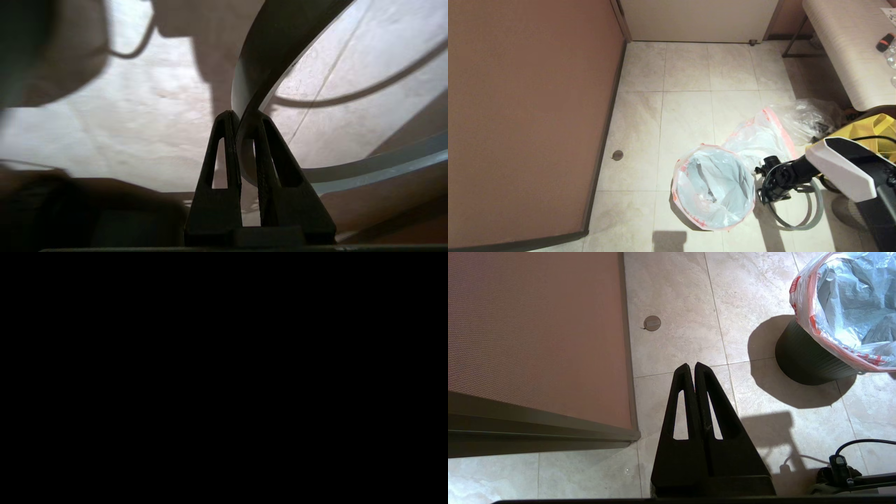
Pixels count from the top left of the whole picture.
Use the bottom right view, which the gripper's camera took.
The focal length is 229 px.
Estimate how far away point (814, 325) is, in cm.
42.2
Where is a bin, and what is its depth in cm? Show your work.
Position in the image: (804, 360)
Edge pixels: (779, 338), (830, 381)
Apparent span = sqrt((830 - 779)^2 + (381 - 338)^2) = 67 px
Real span ≈ 18.1 cm
Distance from the camera = focal length * real span / apparent span = 229 * 18.1 / 67 = 61.9 cm
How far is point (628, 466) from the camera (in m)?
0.649
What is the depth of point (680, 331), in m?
0.768
